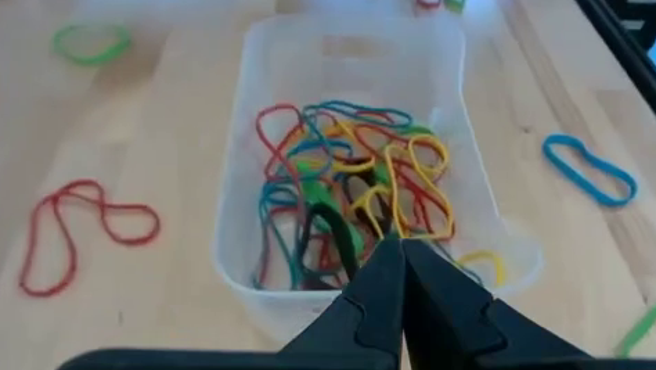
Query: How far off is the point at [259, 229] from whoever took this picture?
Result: Approx. 0.283m.
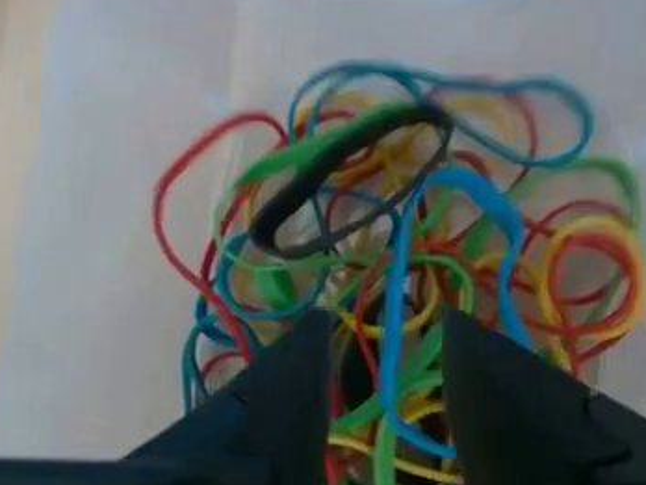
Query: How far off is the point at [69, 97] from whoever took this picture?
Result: Approx. 0.214m.
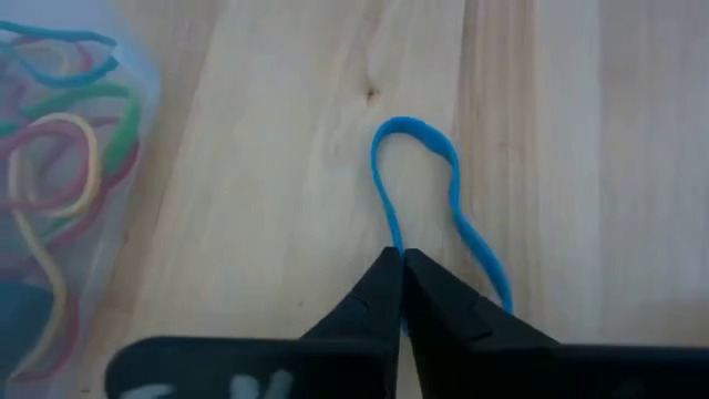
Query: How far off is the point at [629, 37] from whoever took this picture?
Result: Approx. 0.115m.
